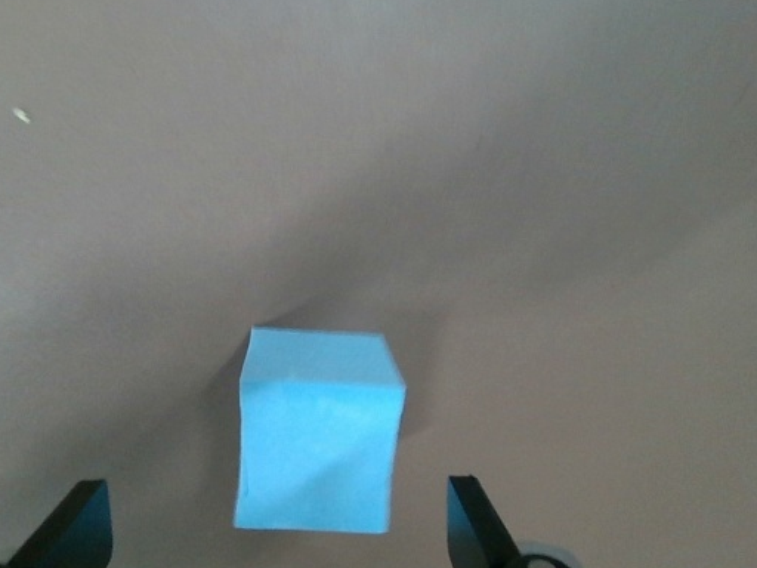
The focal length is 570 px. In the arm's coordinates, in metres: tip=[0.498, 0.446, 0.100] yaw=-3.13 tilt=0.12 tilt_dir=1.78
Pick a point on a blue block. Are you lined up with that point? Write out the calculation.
Blue block: pixel (321, 394)
Spot straight below the gripper: (281, 439)
Gap right in the image: about 0.014 m
Gap up in the image: about 0.016 m
Image right, in the arm's axes = (cos(yaw), sin(yaw)) = (cos(-3.13), sin(-3.13)) = (-1.000, -0.012)
Image up, in the arm's axes = (-sin(yaw), cos(yaw)) = (0.012, -1.000)
Move = gap right * image right + gap up * image up = 0.014 * (-1.000, -0.012) + 0.016 * (0.012, -1.000) = (-0.014, -0.016) m
Target = tip + move = (0.498, 0.446) + (-0.014, -0.016) = (0.484, 0.430) m
Length of the move = sqrt((-0.014)^2 + (-0.016)^2) = 0.021 m
Lined up (within 0.02 m)? 0.021 >= 0.02, so no
